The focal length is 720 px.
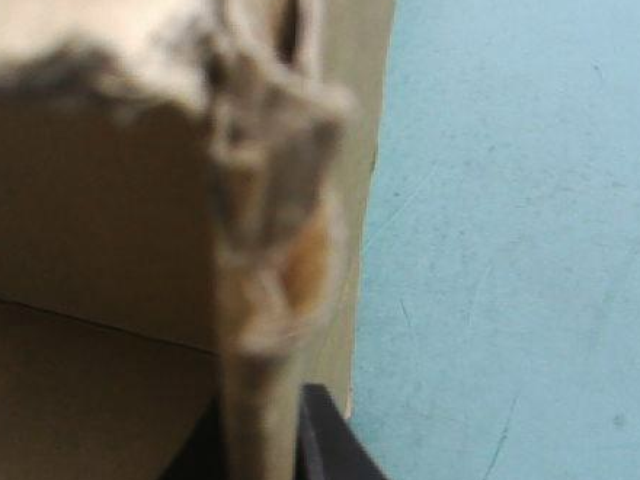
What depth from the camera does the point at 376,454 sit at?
0.775ft

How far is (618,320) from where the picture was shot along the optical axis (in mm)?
265

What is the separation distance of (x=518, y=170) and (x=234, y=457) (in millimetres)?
242

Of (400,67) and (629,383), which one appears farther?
(400,67)

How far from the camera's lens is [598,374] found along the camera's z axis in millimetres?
253

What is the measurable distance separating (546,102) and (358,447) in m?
0.268

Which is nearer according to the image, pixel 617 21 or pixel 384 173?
pixel 384 173

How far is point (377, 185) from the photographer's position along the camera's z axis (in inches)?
11.99

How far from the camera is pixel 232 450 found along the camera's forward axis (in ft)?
0.305

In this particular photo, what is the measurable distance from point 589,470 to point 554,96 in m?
0.170

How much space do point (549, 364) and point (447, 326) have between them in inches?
1.40

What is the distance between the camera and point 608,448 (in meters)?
0.237

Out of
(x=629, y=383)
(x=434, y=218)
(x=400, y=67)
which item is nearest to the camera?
(x=629, y=383)

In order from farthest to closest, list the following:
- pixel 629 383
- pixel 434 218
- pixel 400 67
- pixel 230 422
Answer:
pixel 400 67
pixel 434 218
pixel 629 383
pixel 230 422

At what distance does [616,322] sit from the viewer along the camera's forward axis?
0.264 meters

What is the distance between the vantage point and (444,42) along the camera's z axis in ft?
1.171

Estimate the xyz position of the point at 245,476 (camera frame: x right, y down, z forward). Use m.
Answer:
(-0.009, 0.029, 0.088)

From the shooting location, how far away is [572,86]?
0.336m

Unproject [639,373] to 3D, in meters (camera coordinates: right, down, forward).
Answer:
(0.107, 0.045, 0.253)

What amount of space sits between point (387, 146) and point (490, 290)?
82 mm

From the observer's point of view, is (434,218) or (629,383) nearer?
(629,383)

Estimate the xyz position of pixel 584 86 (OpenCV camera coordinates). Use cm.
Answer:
(11.8, -6.9, 33.6)

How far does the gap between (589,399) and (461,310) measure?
1.99 inches
